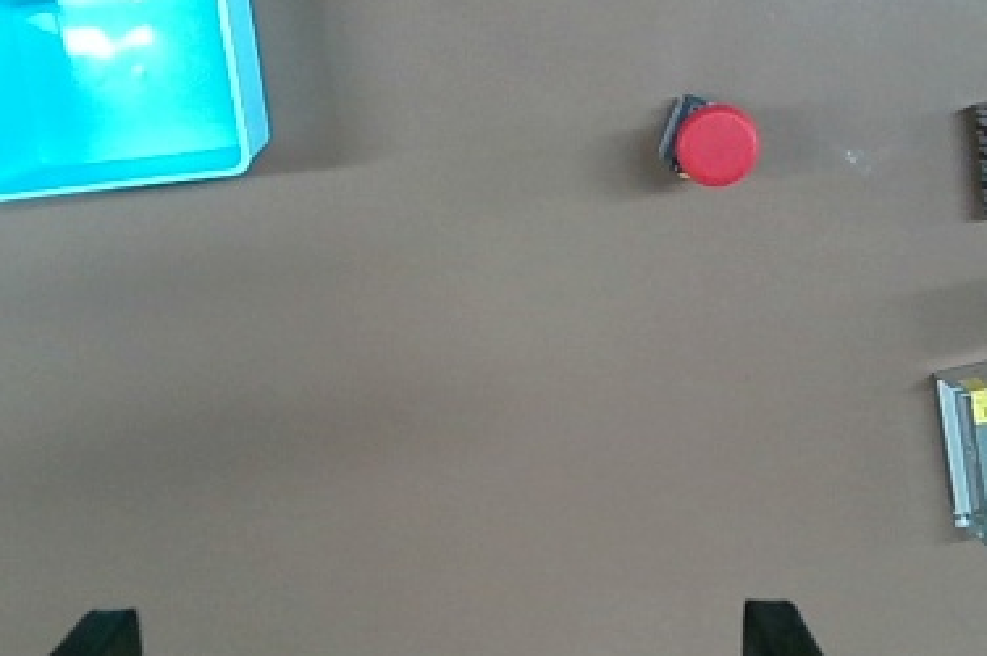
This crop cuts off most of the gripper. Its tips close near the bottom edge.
Q: fingertip offset to the red button in gripper frame? Roughly is fine.

11 centimeters to the right; 8 centimeters up; 32 centimeters forward

